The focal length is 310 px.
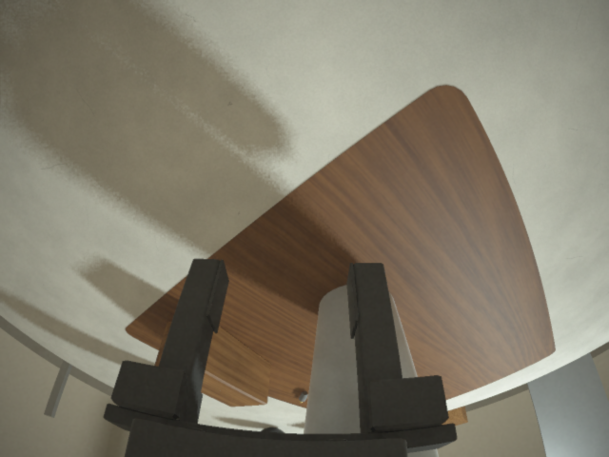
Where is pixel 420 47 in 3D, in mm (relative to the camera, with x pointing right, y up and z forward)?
(42, 67, 96)

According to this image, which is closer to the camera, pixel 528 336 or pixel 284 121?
pixel 284 121

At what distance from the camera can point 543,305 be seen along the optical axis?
0.678ft

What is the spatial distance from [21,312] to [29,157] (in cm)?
26.4

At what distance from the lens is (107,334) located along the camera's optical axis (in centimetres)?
25.3

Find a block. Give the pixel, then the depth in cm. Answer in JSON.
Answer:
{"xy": [231, 371], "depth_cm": 21.0}

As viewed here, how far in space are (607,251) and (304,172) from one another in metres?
0.248

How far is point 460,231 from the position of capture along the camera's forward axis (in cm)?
15.4

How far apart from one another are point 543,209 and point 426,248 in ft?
0.250

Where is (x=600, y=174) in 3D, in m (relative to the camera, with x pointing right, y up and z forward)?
(0.175, 0.032, 0.122)

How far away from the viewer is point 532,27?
0.082 m

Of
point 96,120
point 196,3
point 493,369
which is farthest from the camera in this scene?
point 493,369

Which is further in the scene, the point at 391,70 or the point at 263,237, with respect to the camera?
the point at 263,237

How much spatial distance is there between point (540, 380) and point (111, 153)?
1.909m

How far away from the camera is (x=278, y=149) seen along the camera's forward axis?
0.416ft

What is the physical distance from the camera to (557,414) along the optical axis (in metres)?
1.003

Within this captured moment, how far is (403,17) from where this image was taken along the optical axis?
0.089 metres

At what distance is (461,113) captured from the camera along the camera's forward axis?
0.366 ft
